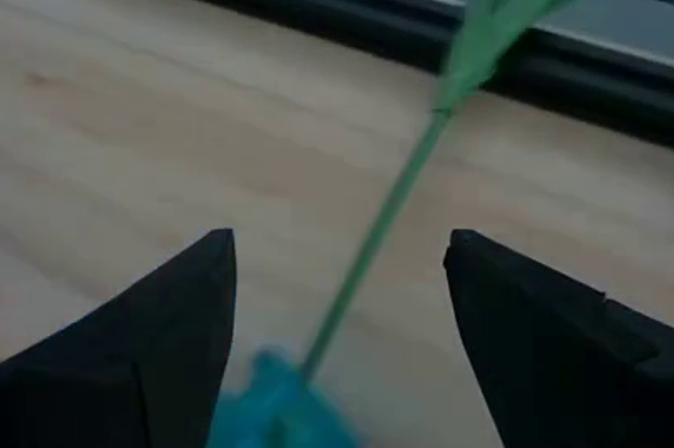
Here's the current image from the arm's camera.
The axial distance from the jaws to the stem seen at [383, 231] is 70 mm.
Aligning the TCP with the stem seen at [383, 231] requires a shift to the right.
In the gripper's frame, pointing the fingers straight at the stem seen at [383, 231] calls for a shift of 19 mm to the right and 34 mm down.
